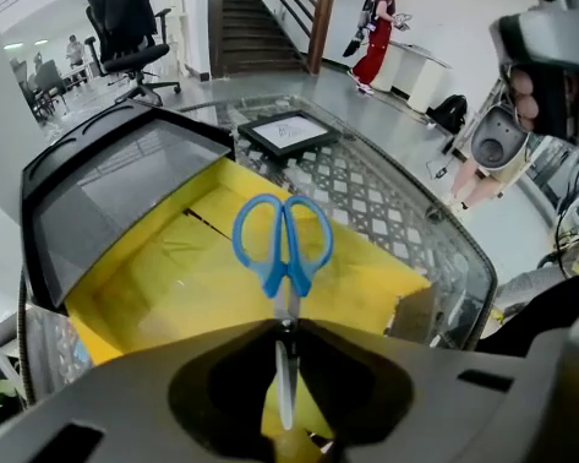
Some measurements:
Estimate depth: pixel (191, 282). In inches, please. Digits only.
6.0
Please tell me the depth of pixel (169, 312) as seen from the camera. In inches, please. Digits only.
5.3
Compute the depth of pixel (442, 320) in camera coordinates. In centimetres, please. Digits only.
17.1
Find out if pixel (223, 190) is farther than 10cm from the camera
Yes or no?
yes
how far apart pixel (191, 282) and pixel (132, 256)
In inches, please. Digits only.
2.8
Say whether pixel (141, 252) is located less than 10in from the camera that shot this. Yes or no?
yes
